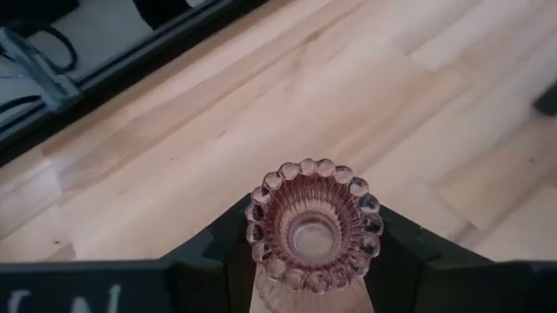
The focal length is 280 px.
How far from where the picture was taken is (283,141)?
0.192 m

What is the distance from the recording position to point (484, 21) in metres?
0.214

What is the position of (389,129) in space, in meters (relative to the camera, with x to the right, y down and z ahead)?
(0.072, -0.020, 0.186)

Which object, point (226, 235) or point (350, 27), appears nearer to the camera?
point (226, 235)

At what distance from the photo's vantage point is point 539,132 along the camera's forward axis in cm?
17.3

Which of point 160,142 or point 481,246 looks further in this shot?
point 160,142

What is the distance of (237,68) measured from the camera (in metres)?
0.225

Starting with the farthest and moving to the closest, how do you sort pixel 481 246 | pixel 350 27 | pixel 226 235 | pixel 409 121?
pixel 350 27 > pixel 409 121 > pixel 481 246 > pixel 226 235

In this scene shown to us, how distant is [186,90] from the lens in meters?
0.221

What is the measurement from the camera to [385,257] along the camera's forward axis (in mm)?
76

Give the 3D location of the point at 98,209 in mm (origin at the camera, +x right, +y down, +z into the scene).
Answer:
(-122, 34, 188)

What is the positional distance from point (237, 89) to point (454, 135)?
0.154 metres

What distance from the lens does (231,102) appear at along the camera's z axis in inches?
8.32

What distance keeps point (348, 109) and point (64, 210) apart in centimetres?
20.7

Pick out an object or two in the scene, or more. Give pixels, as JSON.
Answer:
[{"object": "pinkish glass holder", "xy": [311, 228]}]

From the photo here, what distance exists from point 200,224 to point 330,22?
0.189 meters

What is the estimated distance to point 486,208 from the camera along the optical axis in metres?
0.158

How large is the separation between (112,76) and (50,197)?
0.333 feet
